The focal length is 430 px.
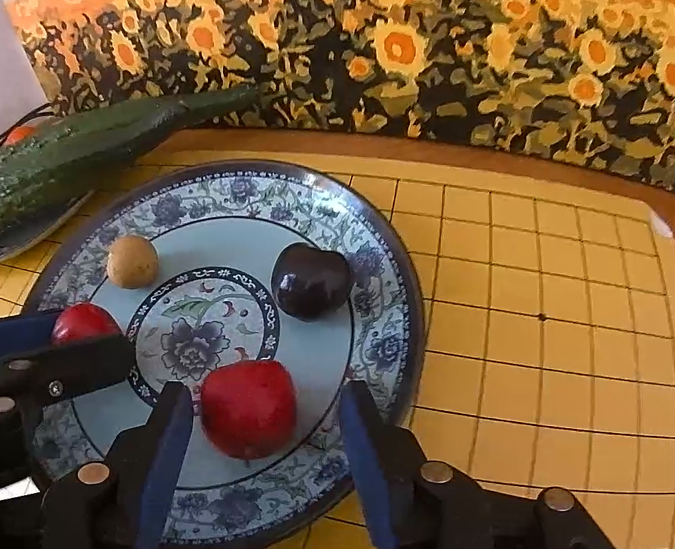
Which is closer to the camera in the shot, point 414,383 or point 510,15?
point 414,383

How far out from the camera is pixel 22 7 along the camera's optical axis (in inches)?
7.68

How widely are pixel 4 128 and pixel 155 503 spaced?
16.09 inches

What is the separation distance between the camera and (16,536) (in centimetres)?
5.0

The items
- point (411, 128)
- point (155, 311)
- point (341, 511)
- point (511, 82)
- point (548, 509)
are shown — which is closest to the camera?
point (548, 509)

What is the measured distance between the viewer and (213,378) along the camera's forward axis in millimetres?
125

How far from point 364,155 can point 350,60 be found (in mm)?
54

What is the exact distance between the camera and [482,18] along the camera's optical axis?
0.169 metres

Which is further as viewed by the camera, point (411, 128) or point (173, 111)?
point (411, 128)

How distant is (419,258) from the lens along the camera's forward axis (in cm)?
18.2

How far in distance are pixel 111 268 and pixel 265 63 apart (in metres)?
0.142

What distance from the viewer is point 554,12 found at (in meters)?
0.154

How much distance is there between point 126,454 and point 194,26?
0.225m

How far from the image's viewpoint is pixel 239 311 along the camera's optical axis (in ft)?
0.548

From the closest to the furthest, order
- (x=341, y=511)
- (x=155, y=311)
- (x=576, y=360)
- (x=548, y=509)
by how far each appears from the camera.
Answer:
(x=548, y=509) < (x=341, y=511) < (x=576, y=360) < (x=155, y=311)

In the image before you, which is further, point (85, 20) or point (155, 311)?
point (85, 20)

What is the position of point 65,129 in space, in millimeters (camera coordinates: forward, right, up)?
(196, -153, 86)

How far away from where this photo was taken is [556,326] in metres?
0.157

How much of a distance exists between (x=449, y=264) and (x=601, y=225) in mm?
89

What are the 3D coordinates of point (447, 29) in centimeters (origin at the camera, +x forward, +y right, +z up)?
(17.9, 5.8, 11.9)

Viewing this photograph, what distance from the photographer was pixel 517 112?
7.97 inches

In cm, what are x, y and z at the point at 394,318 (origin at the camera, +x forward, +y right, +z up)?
(15.0, 2.0, -1.5)

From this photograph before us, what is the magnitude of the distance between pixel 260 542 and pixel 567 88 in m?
0.236
